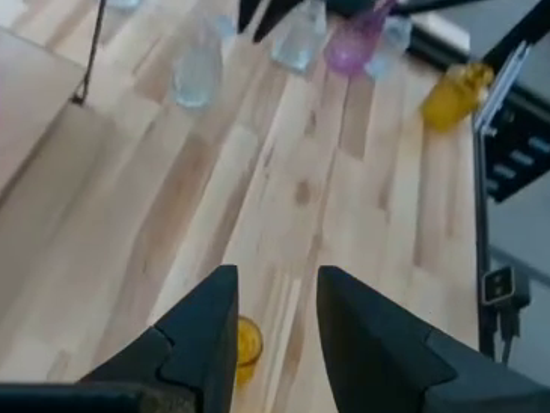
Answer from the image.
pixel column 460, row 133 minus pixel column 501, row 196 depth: -26.3 centimetres.
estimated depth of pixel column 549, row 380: 190.1 centimetres.
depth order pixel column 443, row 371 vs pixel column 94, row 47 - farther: Pixel column 94, row 47.
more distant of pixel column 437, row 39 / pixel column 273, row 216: Pixel column 437, row 39.
